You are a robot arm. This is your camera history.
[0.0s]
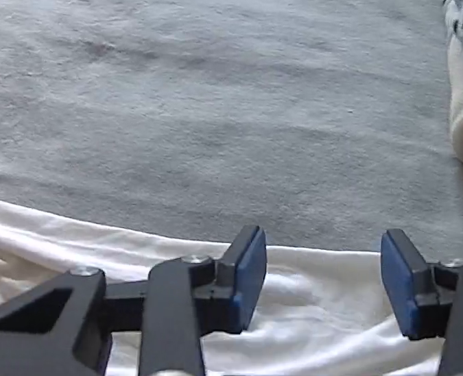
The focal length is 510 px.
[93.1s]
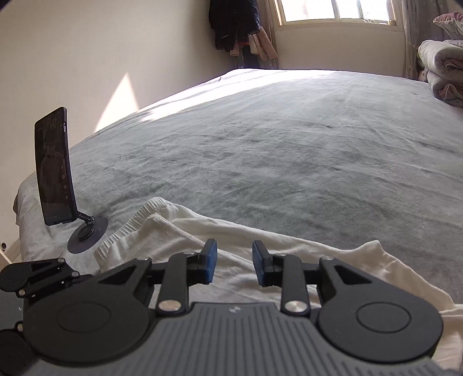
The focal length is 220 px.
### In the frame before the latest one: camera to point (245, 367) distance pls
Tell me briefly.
The distance from the camera to point (245, 367) is 7.7 in.

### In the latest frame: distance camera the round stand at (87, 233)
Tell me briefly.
From the lens, the round stand at (87, 233) is about 11.1 in away.

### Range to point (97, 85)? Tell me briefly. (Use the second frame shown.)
In camera coordinates, point (97, 85) has a depth of 51.6 in.

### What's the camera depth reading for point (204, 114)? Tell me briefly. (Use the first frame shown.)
Seen from the camera, point (204, 114) lies at a depth of 11.4 in.

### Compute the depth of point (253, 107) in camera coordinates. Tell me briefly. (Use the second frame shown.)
Point (253, 107) sits 24.5 in from the camera.

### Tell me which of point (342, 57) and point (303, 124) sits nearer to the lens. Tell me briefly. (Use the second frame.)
In the comparison between point (342, 57) and point (303, 124), the closer to the camera is point (303, 124).

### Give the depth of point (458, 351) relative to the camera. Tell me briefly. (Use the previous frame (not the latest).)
From the lens, point (458, 351) is about 2.5 in away.

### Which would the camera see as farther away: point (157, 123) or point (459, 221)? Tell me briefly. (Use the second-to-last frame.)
Of point (157, 123) and point (459, 221), the more distant from the viewpoint is point (157, 123).

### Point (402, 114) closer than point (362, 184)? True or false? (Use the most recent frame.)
false

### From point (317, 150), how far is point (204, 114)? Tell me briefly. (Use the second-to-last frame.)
The straight-line distance between point (317, 150) and point (204, 114) is 2.7 in.

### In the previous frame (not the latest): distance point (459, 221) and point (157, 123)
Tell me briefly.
Measured point to point, point (459, 221) and point (157, 123) are 6.7 in apart.

